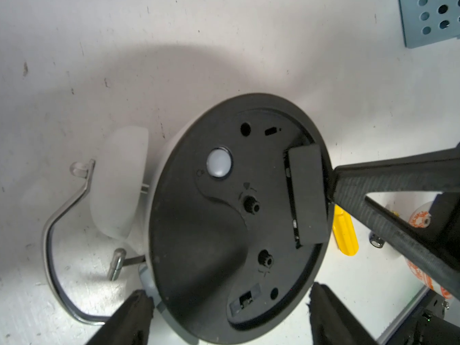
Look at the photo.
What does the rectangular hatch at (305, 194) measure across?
1.8 centimetres.
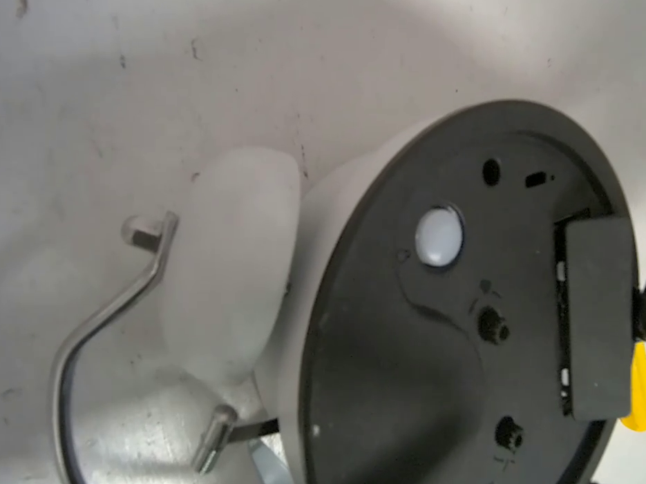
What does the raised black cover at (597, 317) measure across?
1.8 centimetres.
